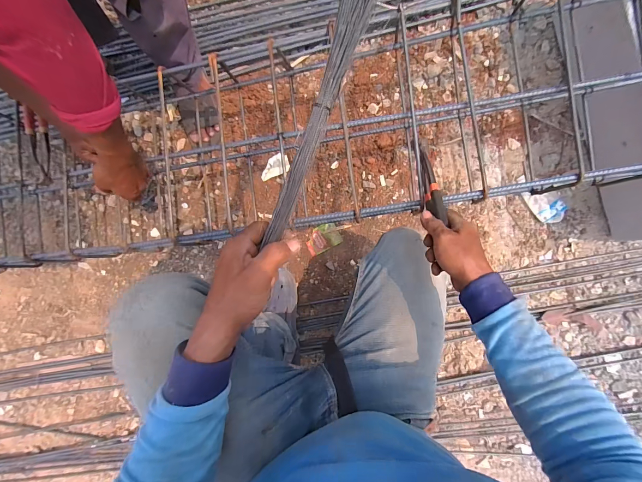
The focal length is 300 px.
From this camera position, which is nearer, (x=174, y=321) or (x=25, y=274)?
(x=174, y=321)

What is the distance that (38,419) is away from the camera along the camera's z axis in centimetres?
85.7

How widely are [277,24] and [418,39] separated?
39.4cm

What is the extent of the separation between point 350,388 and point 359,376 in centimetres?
2.2

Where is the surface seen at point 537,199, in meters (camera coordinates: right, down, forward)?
(0.525, -0.100, 0.737)

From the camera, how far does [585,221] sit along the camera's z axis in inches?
28.55

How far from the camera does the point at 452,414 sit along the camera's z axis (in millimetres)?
742

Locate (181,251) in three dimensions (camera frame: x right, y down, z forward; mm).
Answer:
(-379, 29, 832)

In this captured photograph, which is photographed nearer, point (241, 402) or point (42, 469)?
point (241, 402)

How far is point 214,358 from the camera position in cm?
28.9

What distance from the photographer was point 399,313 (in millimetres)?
493

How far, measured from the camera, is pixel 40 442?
86.1cm

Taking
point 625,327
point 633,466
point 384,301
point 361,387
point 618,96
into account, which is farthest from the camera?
point 625,327

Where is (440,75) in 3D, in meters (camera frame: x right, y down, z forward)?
(0.310, -0.430, 0.788)

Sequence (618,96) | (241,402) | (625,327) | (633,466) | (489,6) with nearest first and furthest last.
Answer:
1. (633,466)
2. (241,402)
3. (618,96)
4. (625,327)
5. (489,6)

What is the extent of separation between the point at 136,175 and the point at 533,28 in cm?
98.7

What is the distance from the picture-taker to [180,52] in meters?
0.66

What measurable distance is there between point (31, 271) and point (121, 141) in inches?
28.10

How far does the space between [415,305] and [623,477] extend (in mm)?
276

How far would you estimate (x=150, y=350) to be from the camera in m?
0.34

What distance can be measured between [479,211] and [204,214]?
72.4cm

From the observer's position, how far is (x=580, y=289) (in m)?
0.72

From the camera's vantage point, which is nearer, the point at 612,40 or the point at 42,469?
the point at 612,40
